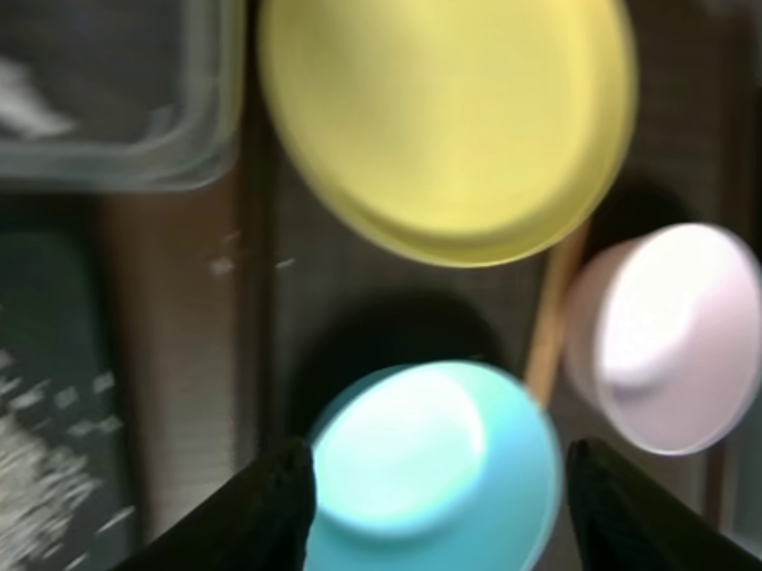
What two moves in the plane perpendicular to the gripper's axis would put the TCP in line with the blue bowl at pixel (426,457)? Shift 6 mm to the left and 128 mm down.
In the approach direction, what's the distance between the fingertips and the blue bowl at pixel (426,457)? Estimated 129 mm.
